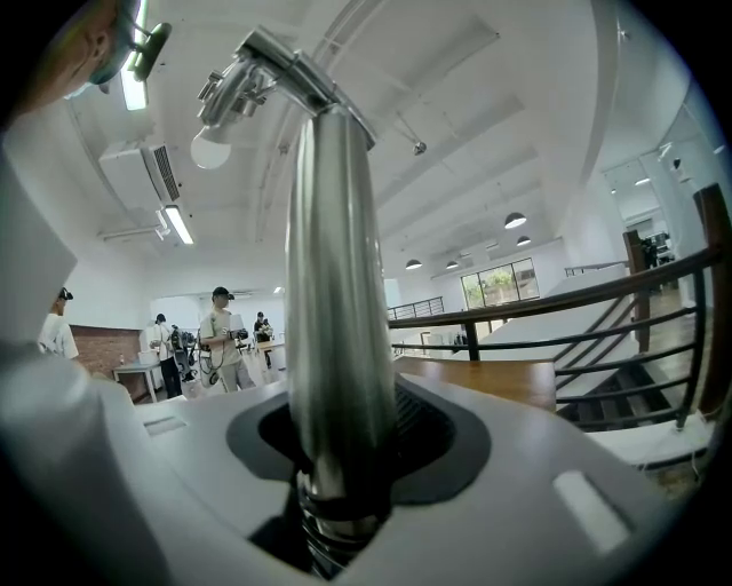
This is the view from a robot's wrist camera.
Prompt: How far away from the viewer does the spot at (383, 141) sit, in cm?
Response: It's 228.8 centimetres away.

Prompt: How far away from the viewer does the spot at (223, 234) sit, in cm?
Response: It's 326.8 centimetres away.

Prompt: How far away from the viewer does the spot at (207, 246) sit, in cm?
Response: It's 349.3 centimetres away.

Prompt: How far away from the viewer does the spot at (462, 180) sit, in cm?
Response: It's 320.5 centimetres away.

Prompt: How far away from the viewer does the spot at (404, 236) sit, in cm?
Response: It's 561.1 centimetres away.

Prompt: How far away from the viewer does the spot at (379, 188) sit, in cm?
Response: It's 349.1 centimetres away.

